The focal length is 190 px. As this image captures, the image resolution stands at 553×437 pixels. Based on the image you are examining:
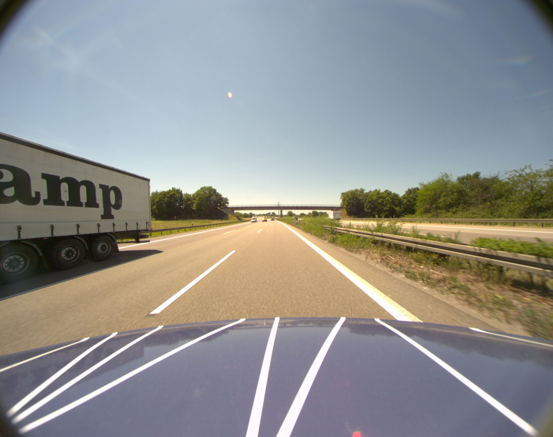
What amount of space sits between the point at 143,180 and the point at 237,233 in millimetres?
12221

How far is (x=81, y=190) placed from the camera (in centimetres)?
712

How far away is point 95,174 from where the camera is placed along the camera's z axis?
303 inches

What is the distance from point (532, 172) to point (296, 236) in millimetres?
34312

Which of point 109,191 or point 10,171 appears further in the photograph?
point 109,191

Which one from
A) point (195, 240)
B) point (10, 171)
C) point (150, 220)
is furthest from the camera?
point (195, 240)

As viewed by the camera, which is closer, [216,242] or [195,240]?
[216,242]

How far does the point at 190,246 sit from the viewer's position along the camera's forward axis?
12366 millimetres

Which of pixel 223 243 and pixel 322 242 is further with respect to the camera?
pixel 223 243

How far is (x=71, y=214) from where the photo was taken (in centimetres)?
679

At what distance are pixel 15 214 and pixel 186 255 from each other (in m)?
5.30

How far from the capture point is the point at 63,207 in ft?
21.4

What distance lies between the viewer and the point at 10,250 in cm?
522

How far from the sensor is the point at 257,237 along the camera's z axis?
16447mm

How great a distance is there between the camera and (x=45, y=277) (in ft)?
20.6

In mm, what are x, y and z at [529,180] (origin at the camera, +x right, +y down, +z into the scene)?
(31910, -5131, 24607)

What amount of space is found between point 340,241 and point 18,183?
12.6 meters

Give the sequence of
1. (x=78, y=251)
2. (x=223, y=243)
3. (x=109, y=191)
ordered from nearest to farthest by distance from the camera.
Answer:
(x=78, y=251) → (x=109, y=191) → (x=223, y=243)

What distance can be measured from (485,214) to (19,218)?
4618 centimetres

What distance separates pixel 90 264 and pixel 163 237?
1277cm

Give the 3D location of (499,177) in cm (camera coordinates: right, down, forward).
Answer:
(3435, -666, 3010)

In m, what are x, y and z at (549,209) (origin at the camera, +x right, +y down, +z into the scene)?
(33.32, -1.35, 23.83)

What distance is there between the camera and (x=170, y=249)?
1130 centimetres
